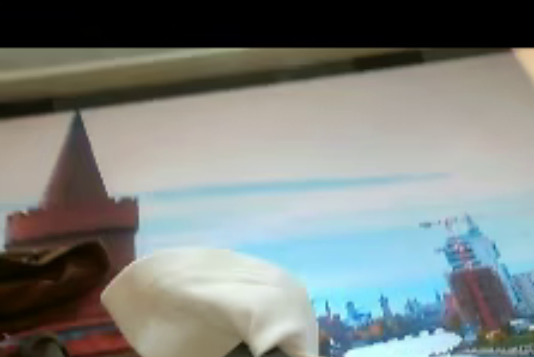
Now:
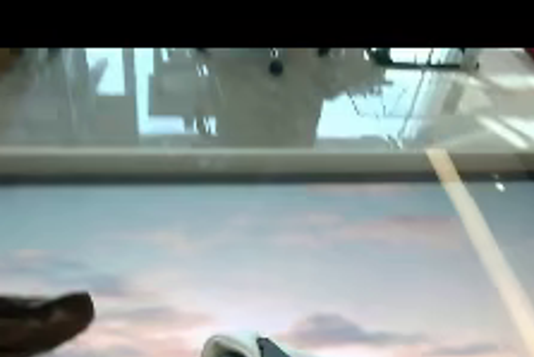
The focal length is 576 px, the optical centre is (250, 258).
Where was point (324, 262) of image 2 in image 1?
[359, 165]
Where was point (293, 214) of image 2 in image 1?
[320, 109]
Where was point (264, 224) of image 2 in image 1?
[287, 126]
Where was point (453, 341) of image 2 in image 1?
[515, 248]
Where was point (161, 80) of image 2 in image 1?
out of view
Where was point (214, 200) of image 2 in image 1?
[228, 103]
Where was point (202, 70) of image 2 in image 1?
out of view
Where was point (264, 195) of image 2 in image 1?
[286, 89]
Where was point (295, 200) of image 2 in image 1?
[322, 91]
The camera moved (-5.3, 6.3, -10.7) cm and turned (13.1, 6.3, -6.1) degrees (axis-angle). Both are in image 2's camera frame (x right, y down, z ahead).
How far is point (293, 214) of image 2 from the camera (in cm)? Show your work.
Match in image 1: (320, 109)
Lens distortion: small
With the camera's turn undone = (320, 109) rotated by (-13.1, -6.3, 6.1) degrees = (263, 249)
Shift in y = 249 − 214 = 35 px
Pixels from centre = 249 − 258 = -9 px
Depth = (focal length × move down − pixels from centre × move ahead) / shift = (576 × 6.3 − (-9) × (-10.7)) / 35 = (3628.8 − 96.3) / 35 = 3532.5 / 35 = 100.9 cm
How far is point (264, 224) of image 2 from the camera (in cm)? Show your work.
Match in image 1: (287, 126)
Lens distortion: small
With the camera's turn undone = (287, 126) rotated by (-13.1, -6.3, 6.1) degrees = (230, 261)
Shift in y = 261 − 224 = 37 px
Pixels from centre = 261 − 258 = 3 px
Depth = (focal length × move down − pixels from centre × move ahead) / shift = (576 × 6.3 − 3 × (-10.7)) / 37 = (3628.8 − (-32.1)) / 37 = 3660.9 / 37 = 98.9 cm
